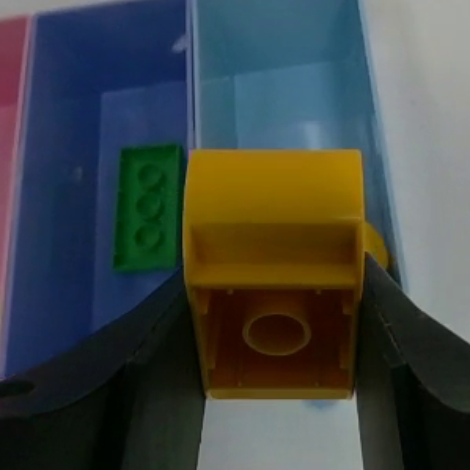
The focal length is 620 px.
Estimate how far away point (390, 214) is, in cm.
22.6
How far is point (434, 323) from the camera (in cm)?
10.0
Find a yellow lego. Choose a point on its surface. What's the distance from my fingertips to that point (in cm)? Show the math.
Where the fingertips would meet: pixel (283, 270), depth ≈ 14.9 cm
Yellow lego: pixel (279, 236), depth ≈ 11.0 cm
Forward = object depth - fingertip depth = 11.0 - 14.9 = -3.9 cm
Right of the fingertips ≈ 0.1 cm
Down from the fingertips ≈ -1.1 cm
Total distance = sqrt(forward^2 + right^2 + down^2) = sqrt((-3.9)^2 + 0.1^2 + (-1.1)^2) = 4.1 cm
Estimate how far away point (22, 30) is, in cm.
28.7
